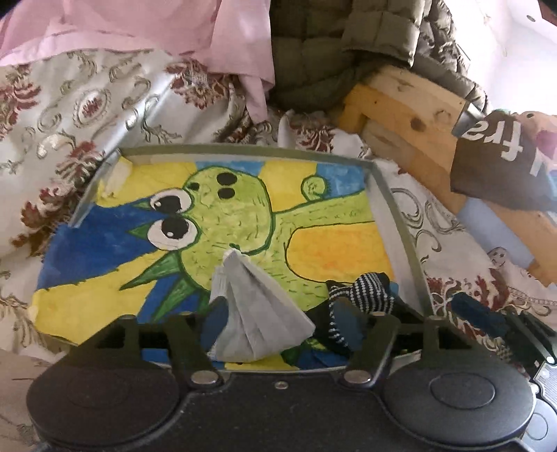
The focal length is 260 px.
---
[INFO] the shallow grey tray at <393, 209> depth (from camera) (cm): 28.5
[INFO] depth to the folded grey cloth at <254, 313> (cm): 18.0
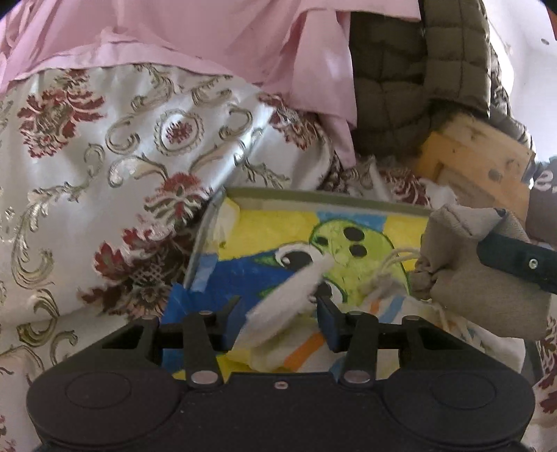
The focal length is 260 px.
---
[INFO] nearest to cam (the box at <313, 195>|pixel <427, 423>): pixel <427, 423>
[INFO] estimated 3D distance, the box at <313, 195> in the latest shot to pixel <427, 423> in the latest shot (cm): 26.8
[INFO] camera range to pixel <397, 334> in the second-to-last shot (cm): 8.2
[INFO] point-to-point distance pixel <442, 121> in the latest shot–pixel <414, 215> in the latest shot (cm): 29.7
